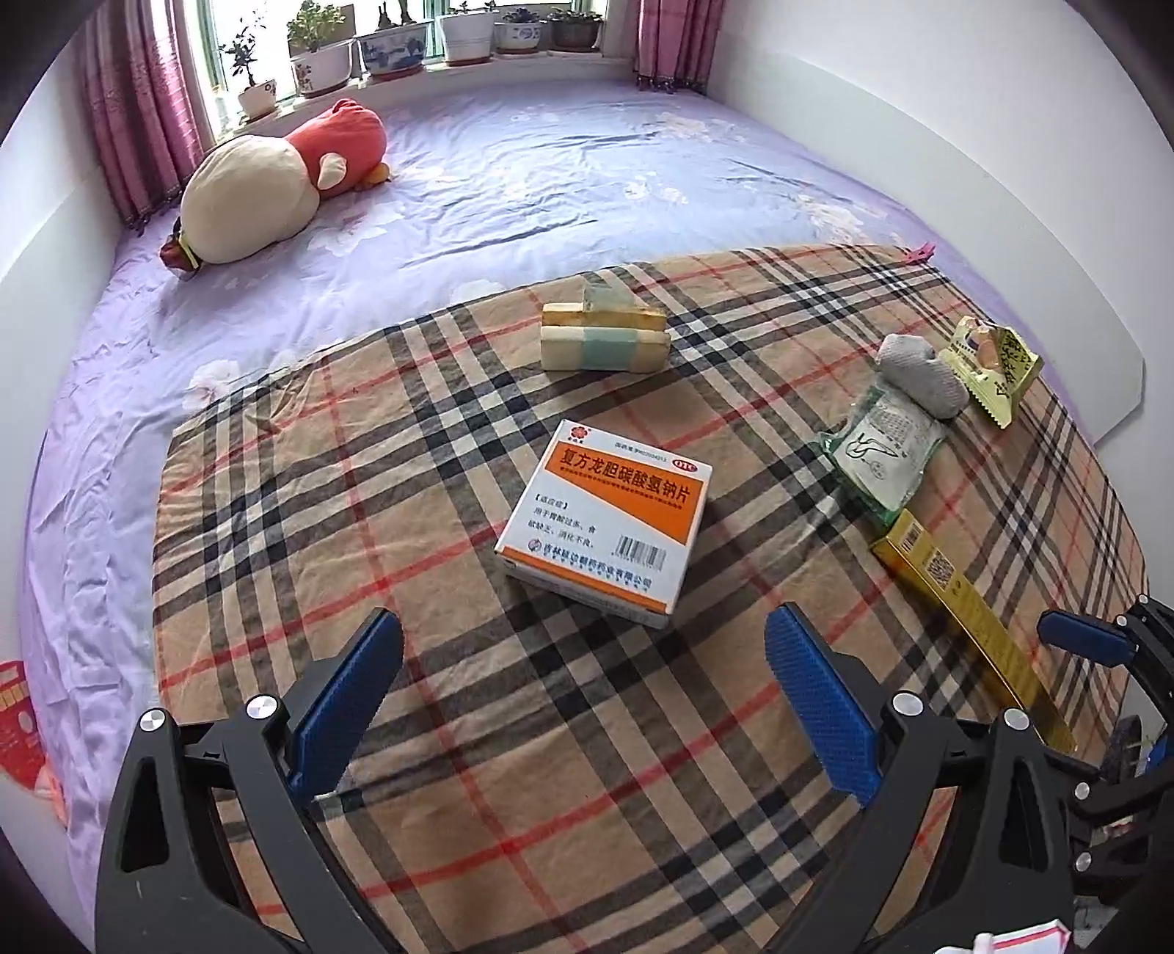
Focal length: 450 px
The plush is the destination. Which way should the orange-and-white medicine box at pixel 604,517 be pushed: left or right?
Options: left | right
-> left
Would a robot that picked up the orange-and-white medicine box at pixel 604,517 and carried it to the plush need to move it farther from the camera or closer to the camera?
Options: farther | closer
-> farther
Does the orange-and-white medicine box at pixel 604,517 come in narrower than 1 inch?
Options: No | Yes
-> No
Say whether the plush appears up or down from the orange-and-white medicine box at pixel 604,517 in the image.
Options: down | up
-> up
